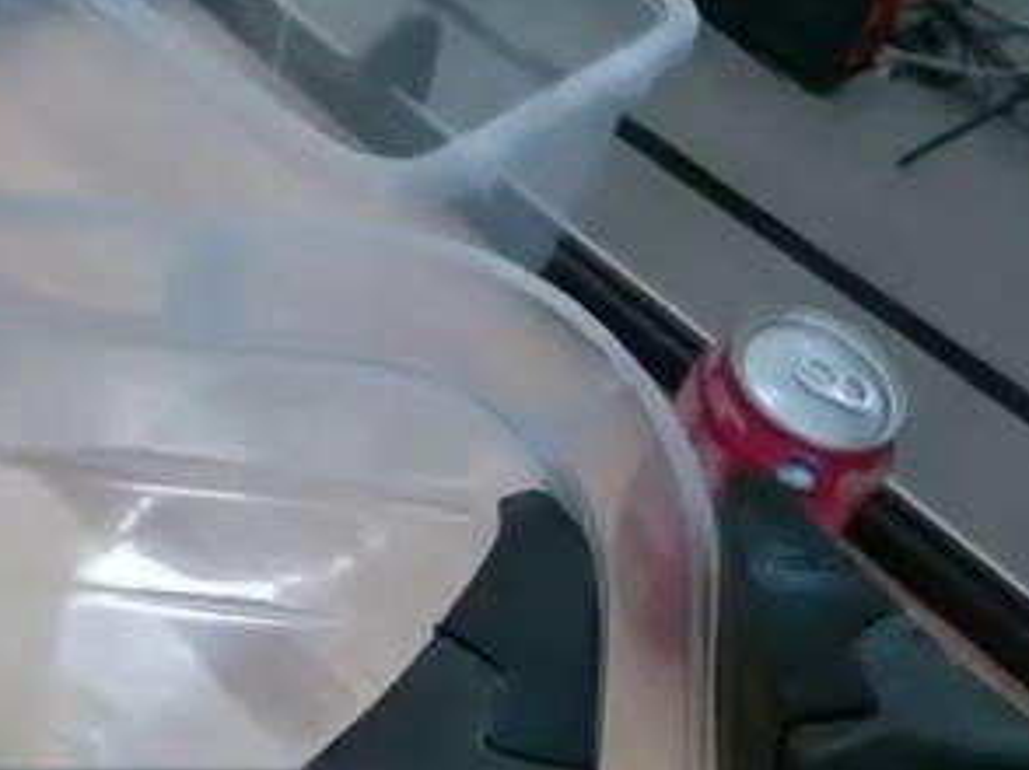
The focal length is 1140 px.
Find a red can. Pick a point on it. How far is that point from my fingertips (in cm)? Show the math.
Where the fingertips would meet: at (595, 548), depth ≈ 10.9 cm
Red can: at (792, 397), depth ≈ 32.5 cm
Ahead = object depth - fingertip depth = 32.5 - 10.9 = 21.6 cm
Right of the fingertips ≈ 7.8 cm
Down from the fingertips ≈ -0.7 cm
Straight-line distance = √(ahead² + right² + down²) = √(21.6² + 7.8² + (-0.7)²) = 23.0 cm
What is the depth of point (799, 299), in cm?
189.0
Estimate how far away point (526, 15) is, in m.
0.460
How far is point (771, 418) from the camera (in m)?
0.319
